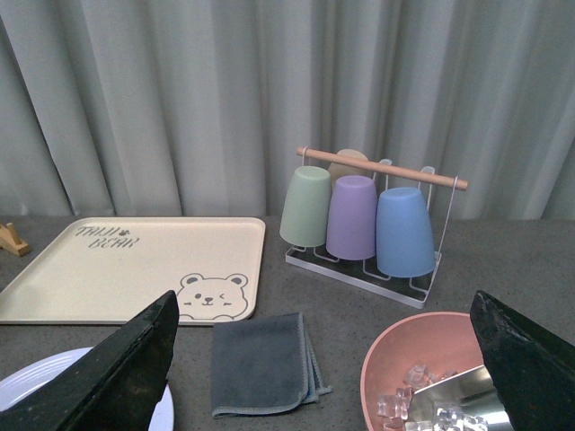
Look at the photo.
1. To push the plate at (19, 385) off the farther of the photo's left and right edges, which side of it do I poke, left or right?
left
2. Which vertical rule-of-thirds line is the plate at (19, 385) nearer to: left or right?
left
